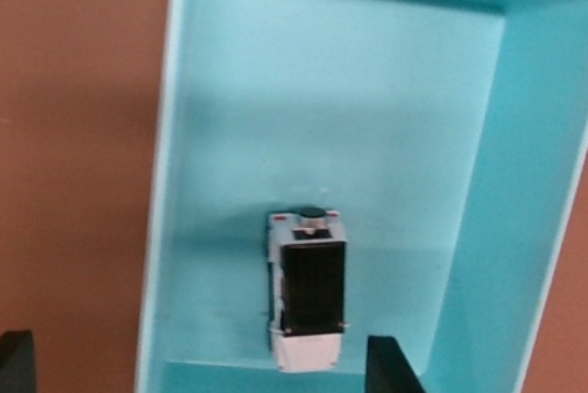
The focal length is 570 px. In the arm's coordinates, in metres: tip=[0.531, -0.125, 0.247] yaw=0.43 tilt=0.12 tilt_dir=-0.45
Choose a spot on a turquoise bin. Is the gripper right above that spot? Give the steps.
Turquoise bin: at (171, 157)
Going straight down, the gripper lands at: (198, 157)
Offset right in the picture ≈ -0.017 m
Offset up in the picture ≈ 0.016 m
Picture right, in the arm's axes = (cos(yaw), sin(yaw)) = (cos(0.43), sin(0.43)) = (0.909, 0.417)
Picture up, in the arm's axes = (-sin(yaw), cos(yaw)) = (-0.417, 0.909)
Move = offset right × picture right + offset up × picture up = -0.017 × (0.909, 0.417) + 0.016 × (-0.417, 0.909) = (-0.022, 0.007) m
Target = tip + move = (0.531, -0.125) + (-0.022, 0.007) = (0.509, -0.118) m
Distance to move = √((-0.022)² + 0.007²) = 0.023 m
Lined up (within 0.02 m)? 0.023 ≥ 0.02, so no
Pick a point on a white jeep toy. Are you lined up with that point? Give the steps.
White jeep toy: at (307, 291)
Going straight down, the gripper lands at: (198, 157)
Offset right in the picture ≈ 0.070 m
Offset up in the picture ≈ -0.083 m
Picture right, in the arm's axes = (cos(yaw), sin(yaw)) = (cos(0.43), sin(0.43)) = (0.909, 0.417)
Picture up, in the arm's axes = (-sin(yaw), cos(yaw)) = (-0.417, 0.909)
Move = offset right × picture right + offset up × picture up = 0.070 × (0.909, 0.417) + (-0.083) × (-0.417, 0.909) = (0.098, -0.046) m
Target = tip + move = (0.531, -0.125) + (0.098, -0.046) = (0.629, -0.171) m
Distance to move = √(0.098² + (-0.046)²) = 0.108 m
Lined up (within 0.02 m)? 0.108 ≥ 0.02, so no
